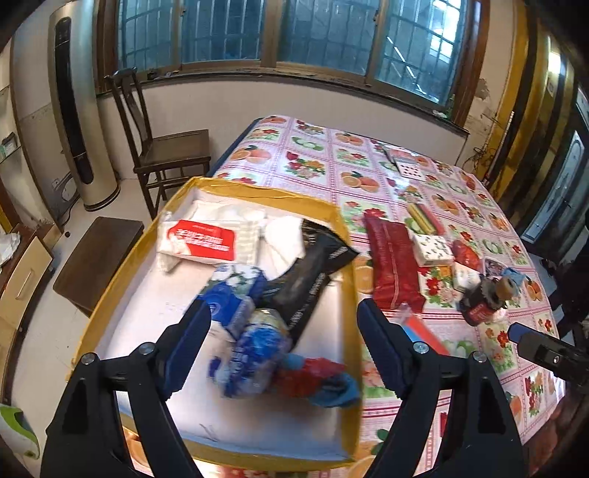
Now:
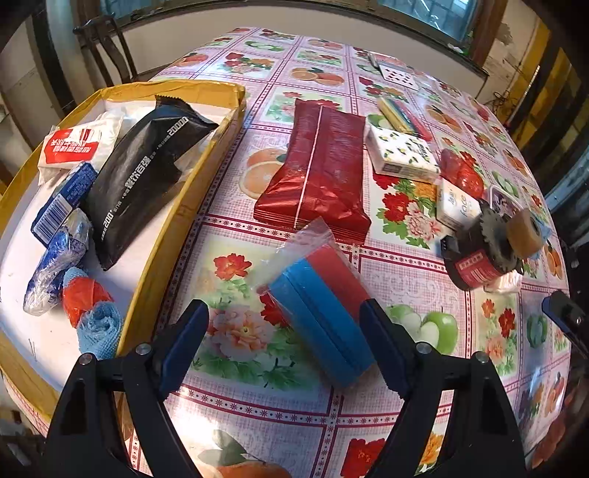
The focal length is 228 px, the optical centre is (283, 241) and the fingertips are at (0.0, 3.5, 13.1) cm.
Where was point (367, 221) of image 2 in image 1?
[424, 299]
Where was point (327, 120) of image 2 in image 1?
[390, 234]
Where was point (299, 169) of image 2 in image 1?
[390, 274]
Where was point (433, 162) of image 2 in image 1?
[450, 253]
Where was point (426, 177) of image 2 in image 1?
[445, 263]
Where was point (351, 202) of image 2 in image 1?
[416, 290]
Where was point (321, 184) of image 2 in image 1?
[401, 282]
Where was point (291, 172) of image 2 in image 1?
[387, 277]
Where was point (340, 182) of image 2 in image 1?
[408, 278]
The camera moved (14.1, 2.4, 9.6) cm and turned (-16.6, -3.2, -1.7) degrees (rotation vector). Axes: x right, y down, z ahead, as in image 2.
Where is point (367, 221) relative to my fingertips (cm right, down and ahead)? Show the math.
In image 1: (424, 299)
Lens distortion: too large to triangulate
Estimated depth ≈ 15.9 cm
Right of the camera ≈ 6.2 cm
Down from the camera ≈ -1.4 cm
From the fingertips = (right, down, depth) - fingertips = (6.2, -1.4, 15.9) - (0.0, 3.5, 13.1) = (6.2, -4.9, 2.8) cm
Is that point where the fingertips would close? no
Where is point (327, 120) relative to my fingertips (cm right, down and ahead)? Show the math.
In image 1: (390, 234)
Lens distortion: too large to triangulate
Estimated depth ≈ 20.2 cm
Right of the camera ≈ 4.4 cm
Down from the camera ≈ -12.1 cm
From the fingertips = (right, down, depth) - fingertips = (4.4, -12.1, 20.2) - (0.0, 3.5, 13.1) = (4.4, -15.6, 7.1) cm
Is that point where the fingertips would close? no
